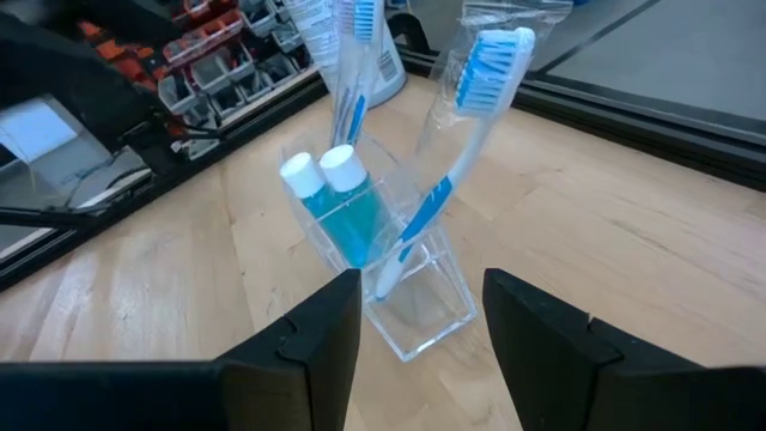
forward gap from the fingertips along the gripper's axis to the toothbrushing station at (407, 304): 12.4 cm
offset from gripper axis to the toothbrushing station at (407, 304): right by 0.5 cm, then down by 8.8 cm
